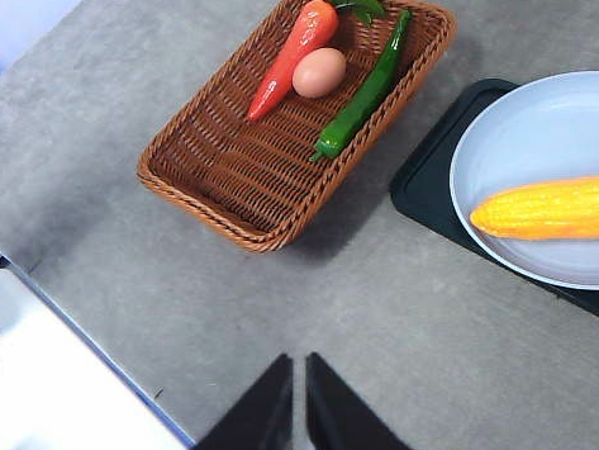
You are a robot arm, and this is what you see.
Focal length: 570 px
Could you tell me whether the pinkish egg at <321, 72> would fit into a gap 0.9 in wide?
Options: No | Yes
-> No
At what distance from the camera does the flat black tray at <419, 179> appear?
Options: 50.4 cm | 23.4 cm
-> 50.4 cm
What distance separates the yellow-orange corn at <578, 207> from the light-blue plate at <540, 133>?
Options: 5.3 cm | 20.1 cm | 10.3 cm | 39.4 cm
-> 10.3 cm
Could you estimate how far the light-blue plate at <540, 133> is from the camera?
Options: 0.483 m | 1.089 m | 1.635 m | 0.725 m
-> 0.483 m
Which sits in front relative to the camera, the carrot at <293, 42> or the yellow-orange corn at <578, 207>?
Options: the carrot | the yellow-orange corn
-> the yellow-orange corn
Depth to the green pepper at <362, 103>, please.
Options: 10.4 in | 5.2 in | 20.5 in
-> 20.5 in
